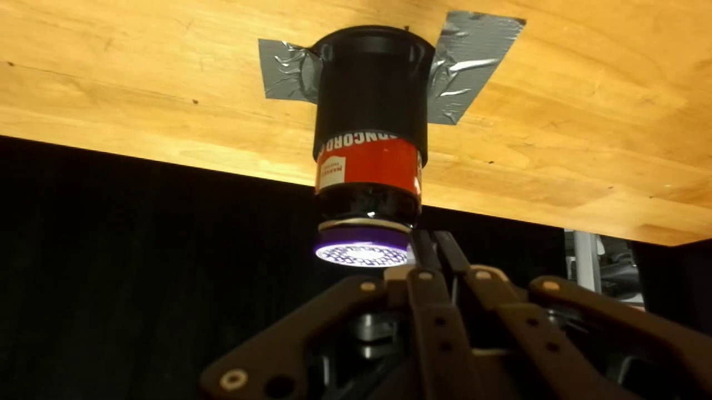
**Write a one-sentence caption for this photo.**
A dark gripper reaches for the purple lid of a jar held in a black holder taped to a wooden surface.

**Tell me whether pixel (578,364) is closer to the camera than pixel (147,37). Return JSON.**
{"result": true}

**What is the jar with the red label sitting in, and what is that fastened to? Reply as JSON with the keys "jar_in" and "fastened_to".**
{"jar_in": "black cylindrical holder", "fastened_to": "wooden surface"}

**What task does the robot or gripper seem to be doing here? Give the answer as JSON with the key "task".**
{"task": "gripping or turning the lid of a jar"}

**How far off is the black holder located at (374,100) from whoever took this picture, in centimeters? Return JSON.**
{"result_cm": 25.8}

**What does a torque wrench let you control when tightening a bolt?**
How much turning force is applied

**checking depth order, pixel (397,251) or pixel (667,219) nearer the camera? Return JSON.**
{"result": "pixel (397,251)"}

